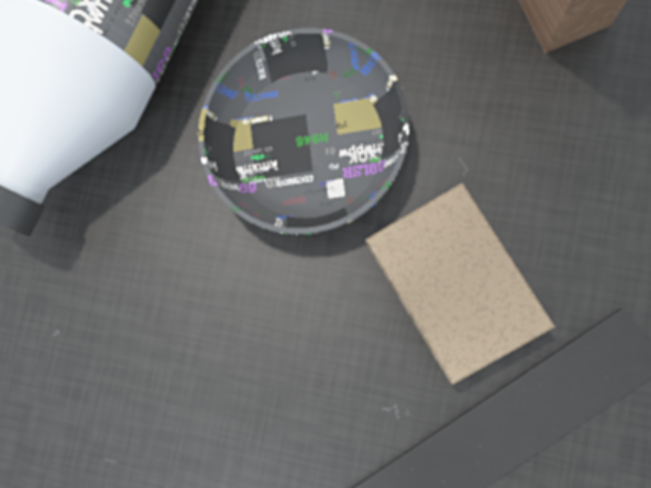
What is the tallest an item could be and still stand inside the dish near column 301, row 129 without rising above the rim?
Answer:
0.017 m
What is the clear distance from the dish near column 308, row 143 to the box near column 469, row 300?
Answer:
0.008 m
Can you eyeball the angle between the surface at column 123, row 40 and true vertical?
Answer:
33 deg
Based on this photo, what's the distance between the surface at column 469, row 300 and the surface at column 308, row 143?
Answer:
0.088 m
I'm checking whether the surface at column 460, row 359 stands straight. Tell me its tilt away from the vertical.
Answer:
90 deg
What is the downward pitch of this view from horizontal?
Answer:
78 deg
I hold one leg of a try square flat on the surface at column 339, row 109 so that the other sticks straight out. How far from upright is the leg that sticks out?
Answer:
0 deg
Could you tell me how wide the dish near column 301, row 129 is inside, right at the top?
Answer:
0.075 m
